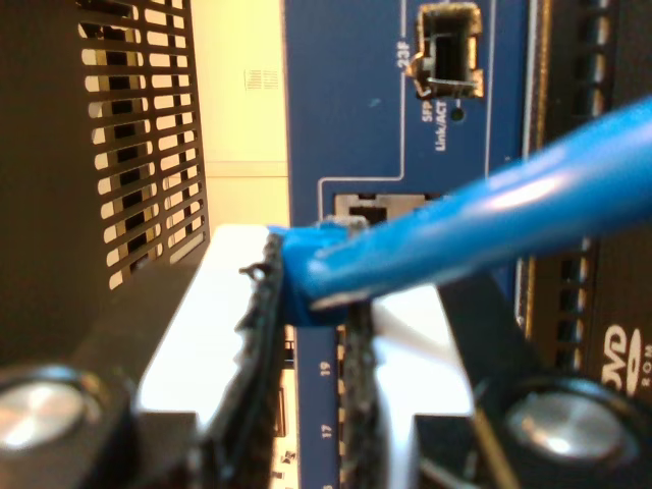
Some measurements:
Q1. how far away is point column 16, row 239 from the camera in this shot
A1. The camera is 12.2 inches from point column 16, row 239.

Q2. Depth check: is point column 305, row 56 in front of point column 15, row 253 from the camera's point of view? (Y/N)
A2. Y

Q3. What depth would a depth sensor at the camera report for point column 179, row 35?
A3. Point column 179, row 35 sits about 21.4 inches away.

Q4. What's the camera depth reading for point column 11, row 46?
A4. Its depth is about 11.9 inches.

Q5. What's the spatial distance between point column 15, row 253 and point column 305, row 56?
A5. They're about 9.3 inches apart.

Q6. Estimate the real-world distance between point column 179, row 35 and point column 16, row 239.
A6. roughly 11.6 inches

